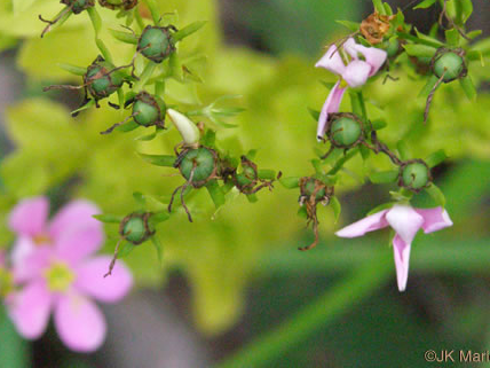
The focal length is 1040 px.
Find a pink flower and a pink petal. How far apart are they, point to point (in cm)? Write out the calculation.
Pink flower: pixel (62, 273), depth ≈ 22.5 cm
Pink petal: pixel (79, 322), depth ≈ 22.1 cm
Gap in the image plane ≈ 1.1 cm
Depth gap = 22.5 - 22.1 = 0.4 cm
Total distance = sqrt(gap in the image plane^2 + depth gap^2) = sqrt(1.1^2 + 0.4^2) = 1.2 cm
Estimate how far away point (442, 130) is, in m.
0.20
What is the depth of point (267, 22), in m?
0.33
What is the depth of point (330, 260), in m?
0.27
